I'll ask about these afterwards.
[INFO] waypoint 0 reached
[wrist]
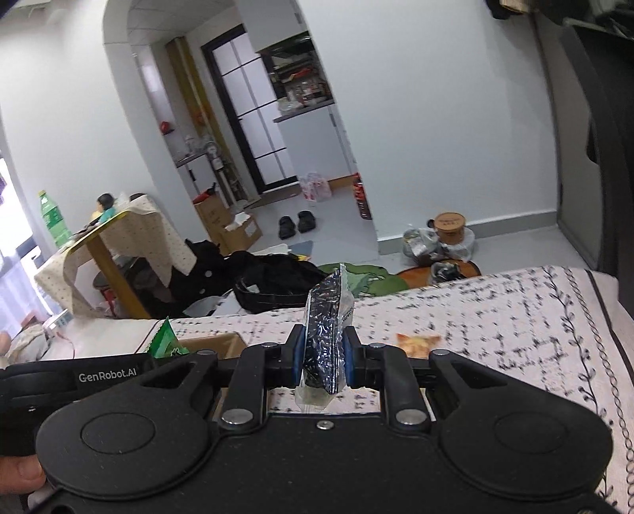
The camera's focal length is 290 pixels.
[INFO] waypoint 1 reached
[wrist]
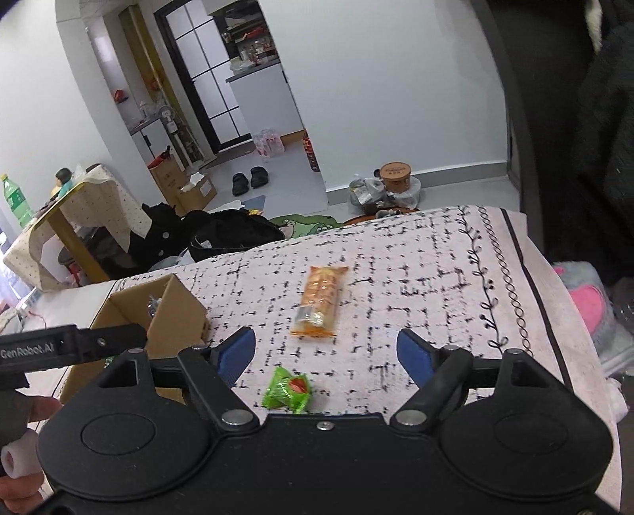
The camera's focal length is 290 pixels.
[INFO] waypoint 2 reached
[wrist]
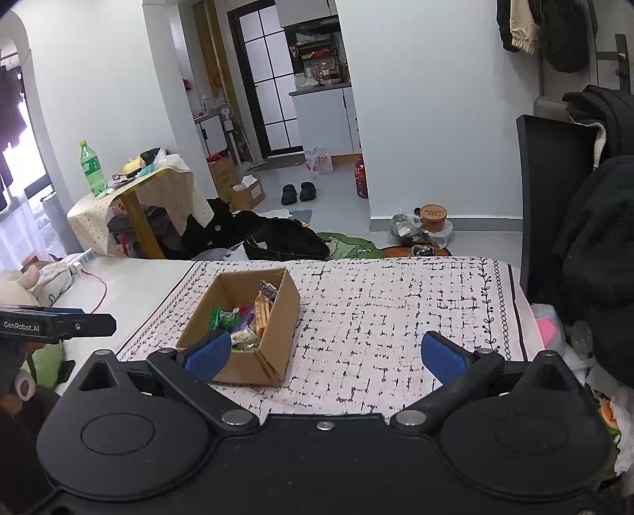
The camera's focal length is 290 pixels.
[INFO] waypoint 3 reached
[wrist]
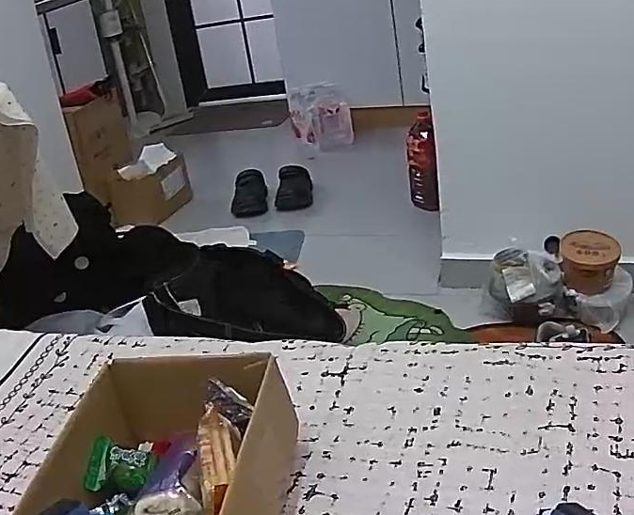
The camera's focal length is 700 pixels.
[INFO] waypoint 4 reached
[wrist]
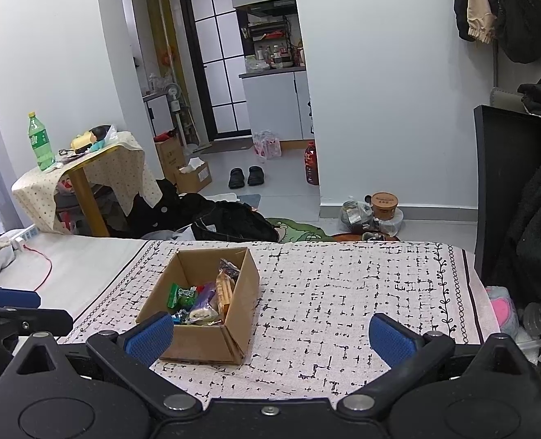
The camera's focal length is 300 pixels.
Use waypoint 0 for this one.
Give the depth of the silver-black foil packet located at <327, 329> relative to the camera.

From the lens, the silver-black foil packet located at <327, 329> is about 0.12 m away.

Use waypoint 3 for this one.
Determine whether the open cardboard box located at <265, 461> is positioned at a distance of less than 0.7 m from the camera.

Yes

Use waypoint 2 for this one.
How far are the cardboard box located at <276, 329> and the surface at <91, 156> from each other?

The Euclidean distance from the cardboard box located at <276, 329> to the surface at <91, 156> measures 1.06 m.

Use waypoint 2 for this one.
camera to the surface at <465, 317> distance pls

From where the picture was taken, the surface at <465, 317> is about 0.45 m away.

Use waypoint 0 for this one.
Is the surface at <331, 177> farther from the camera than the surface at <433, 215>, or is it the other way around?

Of the surface at <331, 177> and the surface at <433, 215>, the more distant from the viewpoint is the surface at <331, 177>.

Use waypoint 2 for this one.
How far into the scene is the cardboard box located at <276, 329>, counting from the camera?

The cardboard box located at <276, 329> is at a depth of 0.44 m.

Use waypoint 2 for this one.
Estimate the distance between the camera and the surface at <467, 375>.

In camera coordinates, the surface at <467, 375> has a depth of 0.07 m.

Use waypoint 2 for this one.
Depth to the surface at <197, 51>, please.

Seen from the camera, the surface at <197, 51> lies at a depth of 2.43 m.

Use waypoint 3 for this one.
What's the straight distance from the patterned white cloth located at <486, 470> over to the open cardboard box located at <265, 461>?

The vector from the patterned white cloth located at <486, 470> to the open cardboard box located at <265, 461> has a length of 0.17 m.

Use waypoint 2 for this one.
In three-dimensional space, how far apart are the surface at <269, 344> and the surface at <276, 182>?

The Euclidean distance from the surface at <269, 344> to the surface at <276, 182> measures 2.37 m.

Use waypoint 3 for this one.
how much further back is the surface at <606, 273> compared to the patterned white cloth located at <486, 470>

The extra depth of the surface at <606, 273> over the patterned white cloth located at <486, 470> is 0.86 m.

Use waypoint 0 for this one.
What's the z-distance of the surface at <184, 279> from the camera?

The surface at <184, 279> lies at roughly 1.39 m from the camera.

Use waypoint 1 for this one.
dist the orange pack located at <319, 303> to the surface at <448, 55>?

The vector from the orange pack located at <319, 303> to the surface at <448, 55> has a length of 1.16 m.

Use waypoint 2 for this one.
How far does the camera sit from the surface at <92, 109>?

Relative to the camera, the surface at <92, 109> sits at a depth of 1.26 m.

